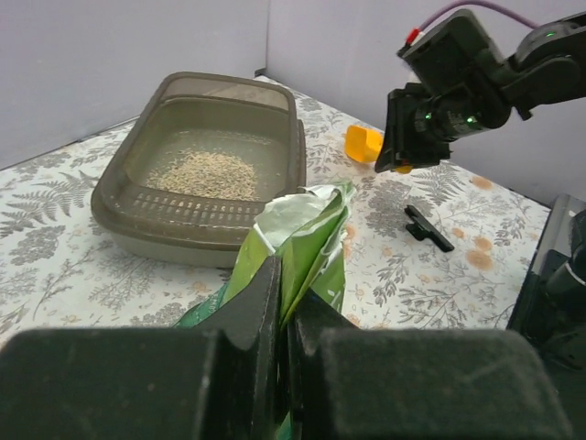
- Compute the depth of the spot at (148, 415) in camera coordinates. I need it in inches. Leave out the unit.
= 1.2
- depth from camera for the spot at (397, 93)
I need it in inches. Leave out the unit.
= 18.2
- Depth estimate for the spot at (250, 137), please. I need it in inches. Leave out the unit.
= 26.8
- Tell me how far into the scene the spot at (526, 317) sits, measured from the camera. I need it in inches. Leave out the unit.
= 18.1
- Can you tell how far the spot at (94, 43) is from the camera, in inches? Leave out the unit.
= 23.6
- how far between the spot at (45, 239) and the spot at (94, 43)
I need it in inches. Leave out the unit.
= 13.8
